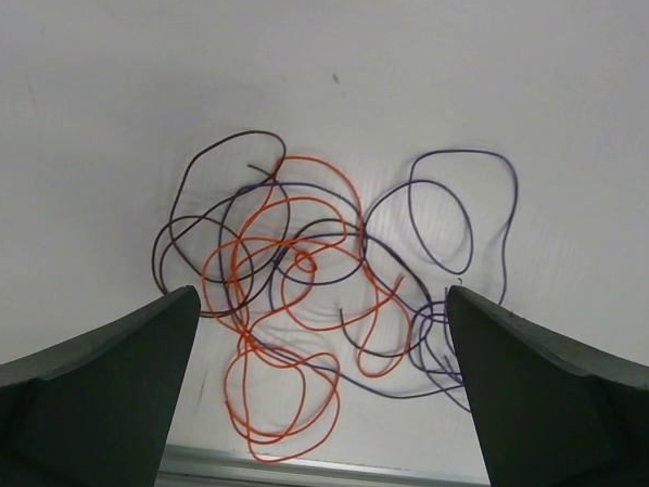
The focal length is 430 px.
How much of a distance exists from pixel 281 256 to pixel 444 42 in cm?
17.9

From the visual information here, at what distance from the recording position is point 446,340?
1.039ft

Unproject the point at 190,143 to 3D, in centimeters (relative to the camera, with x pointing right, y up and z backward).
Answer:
(-8.5, 6.3, -26.9)

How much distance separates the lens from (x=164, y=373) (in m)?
0.118

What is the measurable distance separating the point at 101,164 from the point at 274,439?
0.223 m

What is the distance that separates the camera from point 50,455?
0.071 meters

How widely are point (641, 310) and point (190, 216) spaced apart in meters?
0.355

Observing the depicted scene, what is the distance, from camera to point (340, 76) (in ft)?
0.905

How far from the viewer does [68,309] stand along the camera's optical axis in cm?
27.5

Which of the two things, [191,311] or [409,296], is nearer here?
[191,311]

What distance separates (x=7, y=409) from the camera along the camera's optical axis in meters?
0.061

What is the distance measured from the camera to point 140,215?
272 mm

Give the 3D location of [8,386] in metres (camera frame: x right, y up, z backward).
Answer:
(-0.048, -0.022, -0.064)

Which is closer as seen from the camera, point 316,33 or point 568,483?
point 568,483

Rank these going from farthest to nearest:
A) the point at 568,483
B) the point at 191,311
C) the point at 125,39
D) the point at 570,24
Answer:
the point at 570,24, the point at 125,39, the point at 191,311, the point at 568,483

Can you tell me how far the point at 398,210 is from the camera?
29.5cm

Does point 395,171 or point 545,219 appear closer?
point 395,171

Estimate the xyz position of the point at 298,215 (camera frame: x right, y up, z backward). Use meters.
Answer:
(-0.017, 0.019, -0.286)

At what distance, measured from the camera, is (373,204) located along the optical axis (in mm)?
292

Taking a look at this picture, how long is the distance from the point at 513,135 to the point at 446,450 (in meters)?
0.246

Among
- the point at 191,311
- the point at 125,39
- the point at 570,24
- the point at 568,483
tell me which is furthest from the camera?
the point at 570,24

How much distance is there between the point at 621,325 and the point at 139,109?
0.391m

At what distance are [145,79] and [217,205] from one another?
0.286 ft
